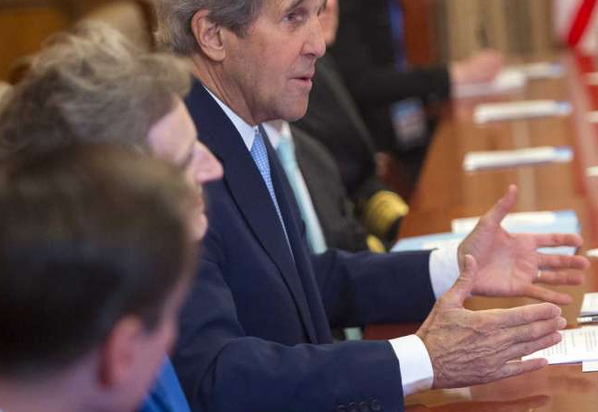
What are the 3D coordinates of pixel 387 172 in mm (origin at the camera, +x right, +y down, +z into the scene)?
(315, -117, 4607)

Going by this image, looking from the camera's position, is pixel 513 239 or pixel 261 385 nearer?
pixel 261 385

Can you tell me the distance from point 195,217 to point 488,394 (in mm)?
635

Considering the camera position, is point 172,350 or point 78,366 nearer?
point 78,366

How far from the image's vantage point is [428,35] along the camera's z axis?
7.68m

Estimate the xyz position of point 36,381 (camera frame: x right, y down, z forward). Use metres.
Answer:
(-0.26, 0.17, 1.27)

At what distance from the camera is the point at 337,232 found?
3.44 metres

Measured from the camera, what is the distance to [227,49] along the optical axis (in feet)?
8.13

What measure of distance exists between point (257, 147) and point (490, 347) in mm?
716

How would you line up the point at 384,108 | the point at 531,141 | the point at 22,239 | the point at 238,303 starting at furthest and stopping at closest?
1. the point at 384,108
2. the point at 531,141
3. the point at 238,303
4. the point at 22,239

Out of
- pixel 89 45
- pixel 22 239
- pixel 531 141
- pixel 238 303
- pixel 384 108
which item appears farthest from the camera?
pixel 384 108

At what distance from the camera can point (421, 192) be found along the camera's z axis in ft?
12.4

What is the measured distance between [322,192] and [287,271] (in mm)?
1170

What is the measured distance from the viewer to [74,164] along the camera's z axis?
1.27 m

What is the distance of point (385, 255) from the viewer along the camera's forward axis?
9.26 ft

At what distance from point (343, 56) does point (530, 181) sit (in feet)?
5.86

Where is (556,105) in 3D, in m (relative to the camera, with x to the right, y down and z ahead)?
(1.01, -0.40, 5.09)

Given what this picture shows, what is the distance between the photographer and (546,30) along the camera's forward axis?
25.3 ft

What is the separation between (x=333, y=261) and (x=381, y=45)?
2.95 m

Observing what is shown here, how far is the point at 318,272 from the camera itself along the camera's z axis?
2838 mm

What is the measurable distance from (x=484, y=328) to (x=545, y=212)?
128 cm

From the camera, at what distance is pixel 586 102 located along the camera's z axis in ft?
16.7

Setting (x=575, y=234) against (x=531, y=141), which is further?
(x=531, y=141)
